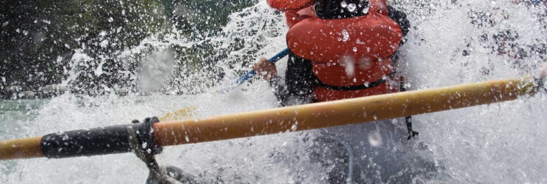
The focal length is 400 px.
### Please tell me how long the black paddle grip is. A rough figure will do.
247mm end to end.

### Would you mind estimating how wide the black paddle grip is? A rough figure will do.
About 59mm.

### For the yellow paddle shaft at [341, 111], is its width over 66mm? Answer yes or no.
No.

